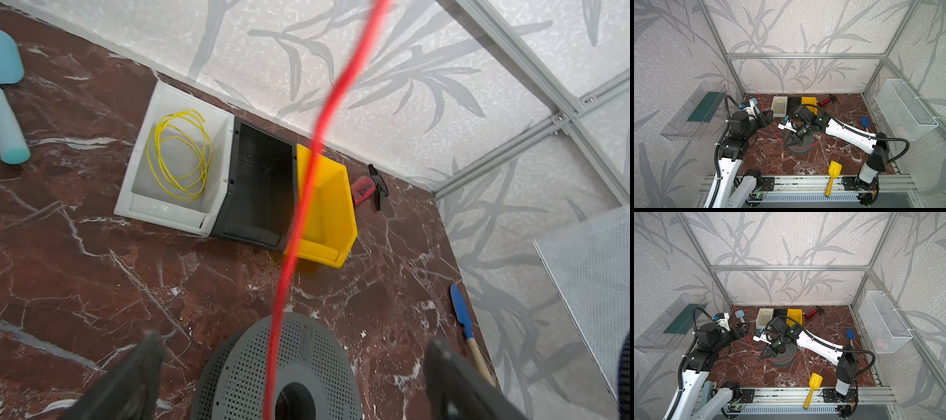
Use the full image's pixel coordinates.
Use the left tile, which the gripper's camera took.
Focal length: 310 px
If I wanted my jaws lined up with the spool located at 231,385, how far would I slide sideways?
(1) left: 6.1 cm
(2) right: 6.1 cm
(1) left: 6.1 cm
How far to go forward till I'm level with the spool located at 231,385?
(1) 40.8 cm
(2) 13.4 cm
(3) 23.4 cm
(2) 13.4 cm
